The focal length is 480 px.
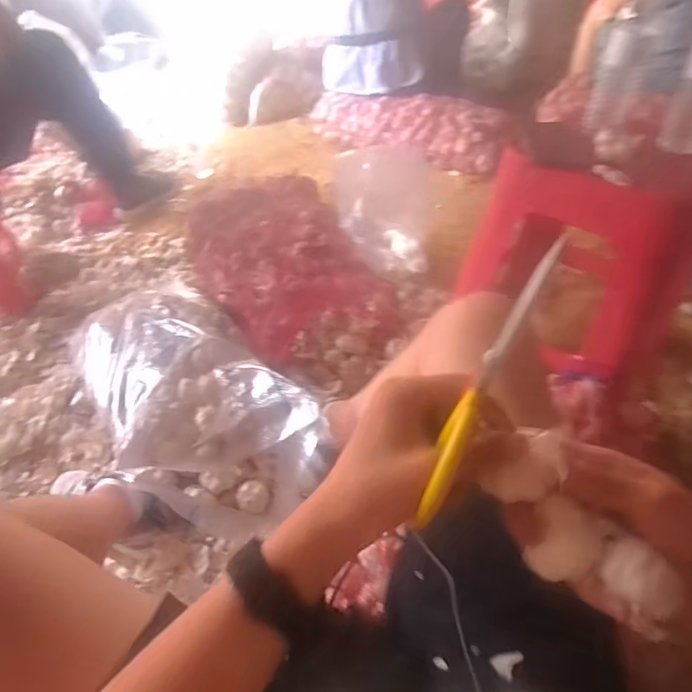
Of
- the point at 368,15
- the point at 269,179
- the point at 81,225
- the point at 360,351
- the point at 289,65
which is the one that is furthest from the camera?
the point at 289,65

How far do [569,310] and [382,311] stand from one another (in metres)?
0.49

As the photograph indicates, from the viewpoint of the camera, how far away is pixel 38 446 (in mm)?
985

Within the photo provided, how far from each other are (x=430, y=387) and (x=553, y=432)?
79 millimetres

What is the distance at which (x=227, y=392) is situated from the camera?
0.83 meters

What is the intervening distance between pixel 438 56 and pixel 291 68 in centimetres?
65.5

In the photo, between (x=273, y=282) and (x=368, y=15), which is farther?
(x=368, y=15)

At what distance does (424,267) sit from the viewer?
1300mm

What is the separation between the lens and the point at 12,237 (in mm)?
1362

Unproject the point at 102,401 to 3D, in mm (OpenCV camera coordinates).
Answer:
(-444, 101, 877)

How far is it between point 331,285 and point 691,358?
2.764 feet

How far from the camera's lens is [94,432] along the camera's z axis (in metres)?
0.98

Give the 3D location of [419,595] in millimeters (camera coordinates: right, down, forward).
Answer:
(71, 243, 468)

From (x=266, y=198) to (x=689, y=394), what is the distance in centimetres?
106.4

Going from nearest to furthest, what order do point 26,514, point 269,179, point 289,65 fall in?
point 26,514
point 269,179
point 289,65

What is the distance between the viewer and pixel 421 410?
0.30m

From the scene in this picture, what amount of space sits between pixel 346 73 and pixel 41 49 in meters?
1.06

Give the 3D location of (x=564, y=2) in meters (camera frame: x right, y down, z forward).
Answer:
(0.951, -1.493, 2.087)

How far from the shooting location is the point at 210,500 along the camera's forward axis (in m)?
0.84

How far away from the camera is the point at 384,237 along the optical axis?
50.40 inches

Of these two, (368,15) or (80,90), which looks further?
(368,15)

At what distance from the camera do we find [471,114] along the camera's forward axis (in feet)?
5.74
